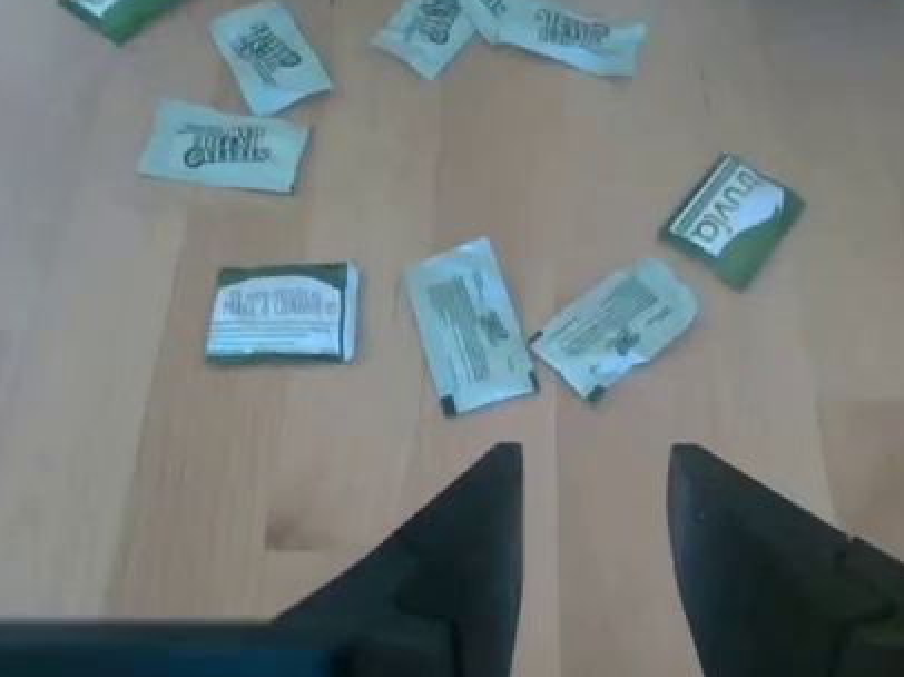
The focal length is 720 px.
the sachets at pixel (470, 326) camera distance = 26.2 centimeters
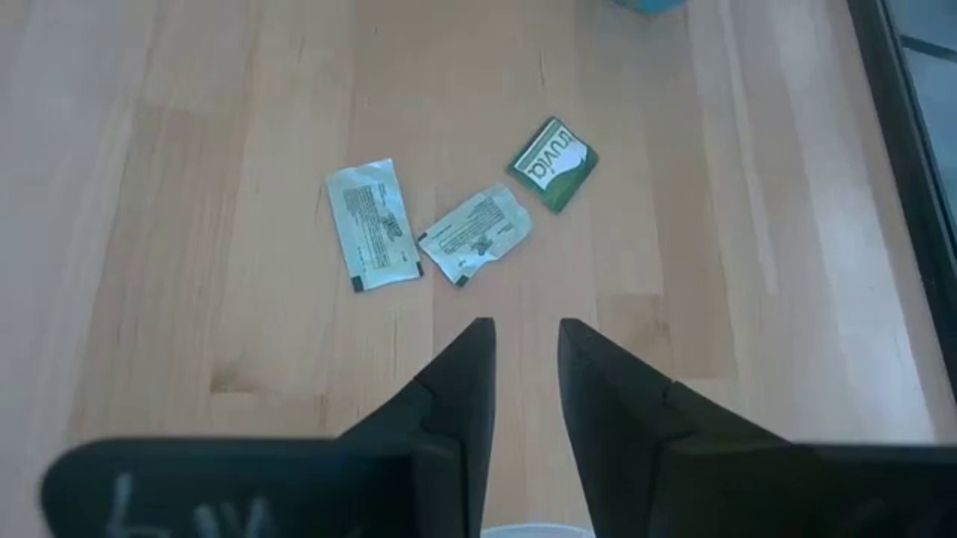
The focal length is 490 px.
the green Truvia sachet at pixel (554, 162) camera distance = 28.3 centimeters
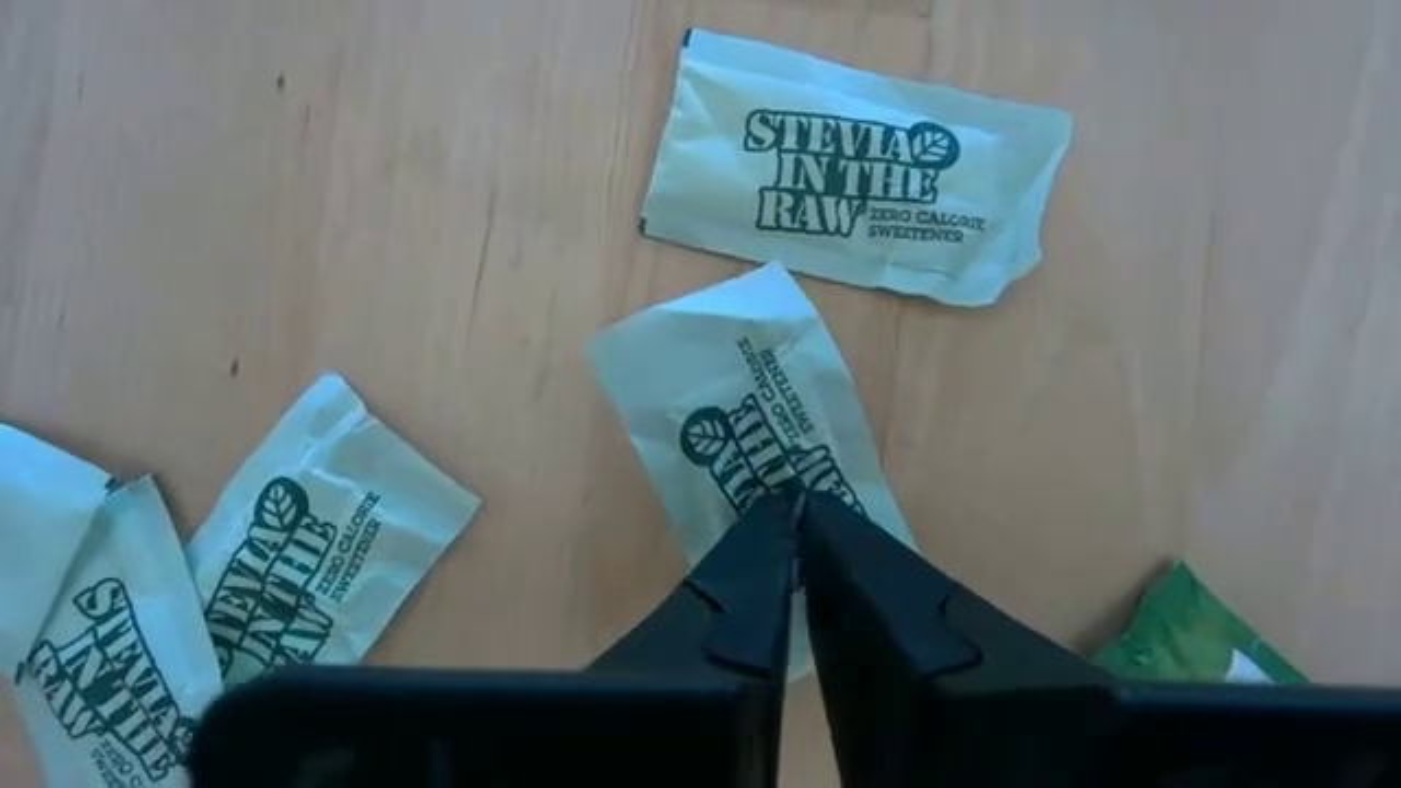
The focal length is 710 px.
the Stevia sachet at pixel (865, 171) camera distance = 10.9 centimeters
